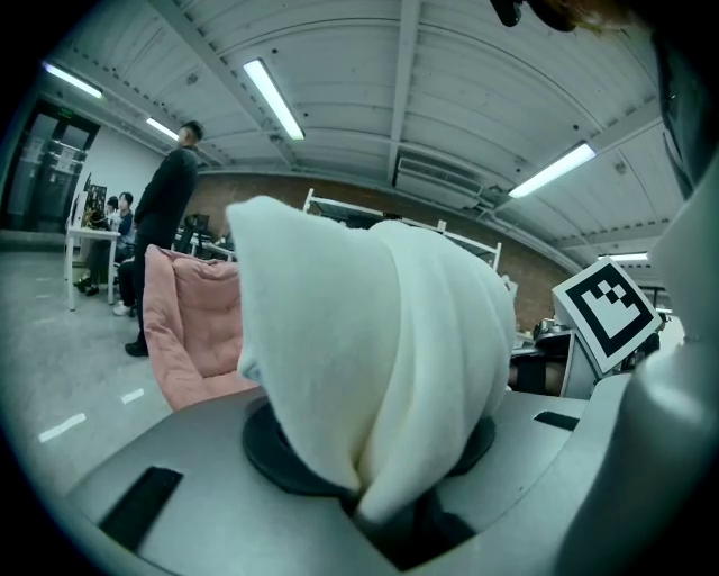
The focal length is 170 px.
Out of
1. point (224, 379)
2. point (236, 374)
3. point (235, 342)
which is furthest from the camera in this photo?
point (235, 342)

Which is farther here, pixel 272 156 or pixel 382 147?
pixel 272 156

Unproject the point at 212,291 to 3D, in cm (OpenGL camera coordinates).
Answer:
(-65.4, -1.8, -59.7)

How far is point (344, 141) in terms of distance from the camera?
2.12 metres

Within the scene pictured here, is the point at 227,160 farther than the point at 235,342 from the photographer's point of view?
Yes

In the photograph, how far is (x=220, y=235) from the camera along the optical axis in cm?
299.9

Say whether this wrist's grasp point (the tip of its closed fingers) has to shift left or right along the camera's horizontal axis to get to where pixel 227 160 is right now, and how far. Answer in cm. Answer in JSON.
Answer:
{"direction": "left", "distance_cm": 327.8}

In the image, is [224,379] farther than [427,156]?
No

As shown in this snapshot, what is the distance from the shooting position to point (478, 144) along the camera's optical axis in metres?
1.46

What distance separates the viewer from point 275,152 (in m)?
2.63

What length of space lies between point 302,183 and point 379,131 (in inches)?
70.21

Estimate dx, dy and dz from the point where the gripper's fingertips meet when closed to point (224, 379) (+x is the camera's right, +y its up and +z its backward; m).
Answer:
(-0.555, -0.308, -0.399)

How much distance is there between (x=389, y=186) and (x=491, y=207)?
180.0cm

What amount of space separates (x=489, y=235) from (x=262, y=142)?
4.63m

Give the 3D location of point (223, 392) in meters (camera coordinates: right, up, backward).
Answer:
(-0.506, -0.376, -0.451)

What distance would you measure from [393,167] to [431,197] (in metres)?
0.81

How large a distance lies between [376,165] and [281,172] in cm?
189.7

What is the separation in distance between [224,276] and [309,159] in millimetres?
3263

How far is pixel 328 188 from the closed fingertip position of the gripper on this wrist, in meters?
3.42

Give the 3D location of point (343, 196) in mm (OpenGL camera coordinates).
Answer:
(-370, 1666, -2867)

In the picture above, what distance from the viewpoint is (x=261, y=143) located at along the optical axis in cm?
234.2

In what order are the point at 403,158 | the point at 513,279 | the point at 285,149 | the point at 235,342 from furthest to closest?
the point at 513,279 > the point at 285,149 > the point at 403,158 > the point at 235,342

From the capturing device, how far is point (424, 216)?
2797 millimetres

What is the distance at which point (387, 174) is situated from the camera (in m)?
2.76

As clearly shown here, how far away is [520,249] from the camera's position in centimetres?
270.3

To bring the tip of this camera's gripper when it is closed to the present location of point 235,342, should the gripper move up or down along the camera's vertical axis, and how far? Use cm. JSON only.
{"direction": "down", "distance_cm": 19.5}

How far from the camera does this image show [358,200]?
2855 mm
